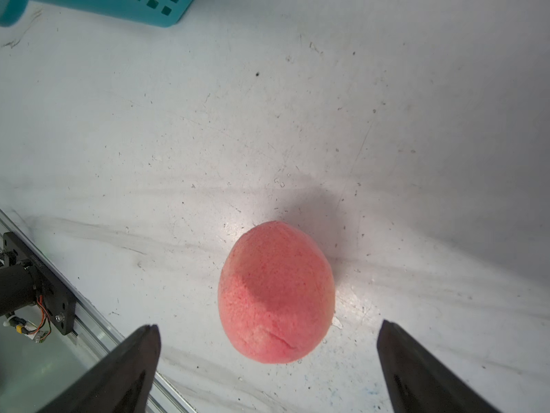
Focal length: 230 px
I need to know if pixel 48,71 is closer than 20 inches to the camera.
yes
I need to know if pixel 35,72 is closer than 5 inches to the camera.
no
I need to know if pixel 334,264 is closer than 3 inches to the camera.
no
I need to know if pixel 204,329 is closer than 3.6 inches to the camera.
no
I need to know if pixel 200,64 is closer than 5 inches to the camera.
no
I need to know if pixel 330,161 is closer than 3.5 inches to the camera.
no
